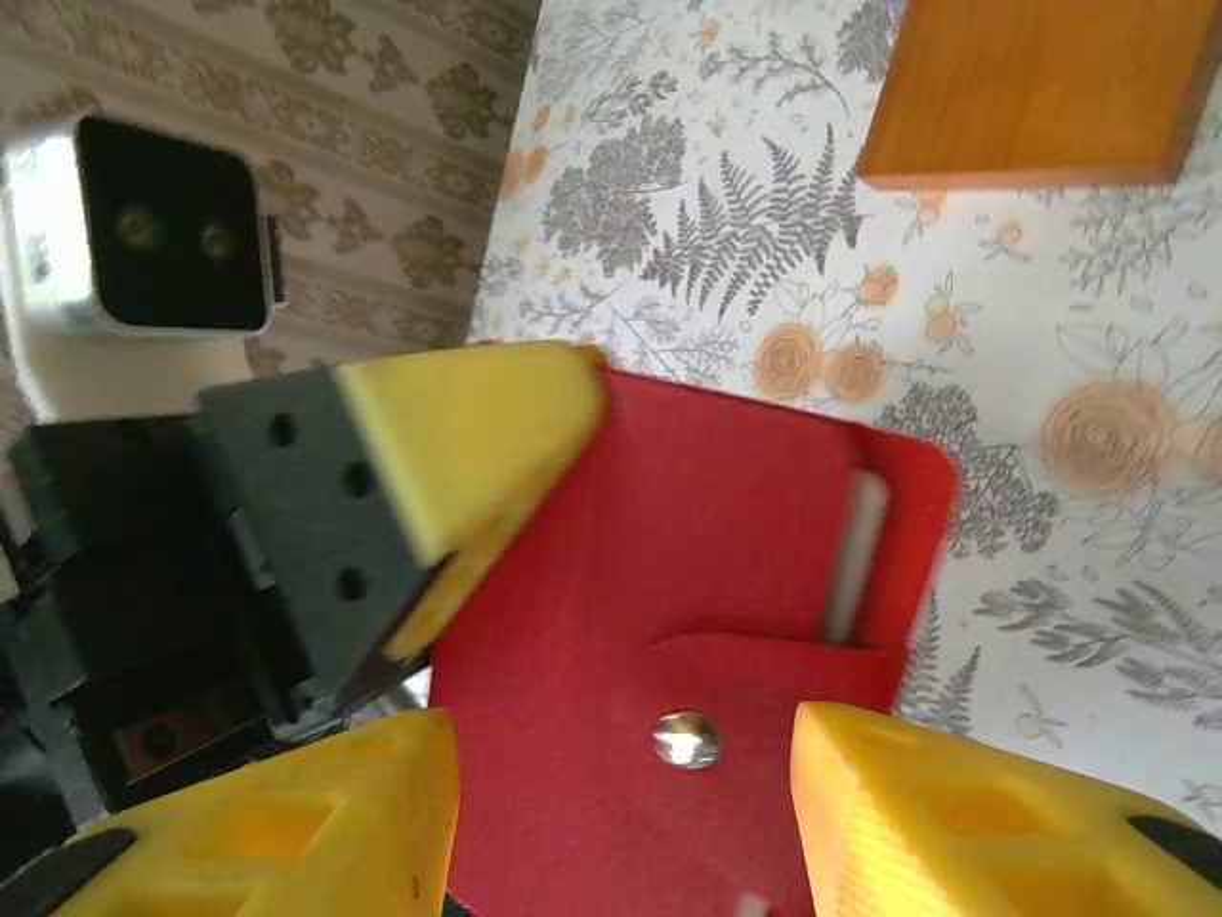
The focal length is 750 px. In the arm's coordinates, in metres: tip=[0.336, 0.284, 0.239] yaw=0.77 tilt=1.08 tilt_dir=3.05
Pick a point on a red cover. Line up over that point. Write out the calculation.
Red cover: at (663, 583)
Where the gripper would land: (1185, 695)
Error right in the image: about -0.015 m
Error up in the image: about 0.024 m
Image right, in the arm's axes = (cos(yaw), sin(yaw)) = (cos(0.77), sin(0.77)) = (0.718, 0.696)
Image up, in the arm's axes = (-sin(yaw), cos(yaw)) = (-0.696, 0.718)
Move = error right * image right + error up * image up = -0.015 * (0.718, 0.696) + 0.024 * (-0.696, 0.718) = (-0.027, 0.007) m
Goal = tip + move = (0.336, 0.284) + (-0.027, 0.007) = (0.309, 0.291) m
Distance to move = sqrt((-0.027)^2 + 0.007^2) = 0.028 m
Lined up before the move (within 0.02 m)? 0.028 >= 0.02, so no
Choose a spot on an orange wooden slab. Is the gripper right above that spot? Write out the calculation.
Orange wooden slab: at (1007, 94)
Where the gripper would land: (1185, 695)
Error right in the image: about -0.005 m
Error up in the image: about 0.218 m
Image right, in the arm's axes = (cos(yaw), sin(yaw)) = (cos(0.77), sin(0.77)) = (0.718, 0.696)
Image up, in the arm's axes = (-sin(yaw), cos(yaw)) = (-0.696, 0.718)
Move = error right * image right + error up * image up = -0.005 * (0.718, 0.696) + 0.218 * (-0.696, 0.718) = (-0.155, 0.153) m
Goal = tip + move = (0.336, 0.284) + (-0.155, 0.153) = (0.181, 0.437) m
Distance to move = sqrt((-0.155)^2 + 0.153^2) = 0.218 m
Lined up (within 0.02 m)? 0.218 >= 0.02, so no
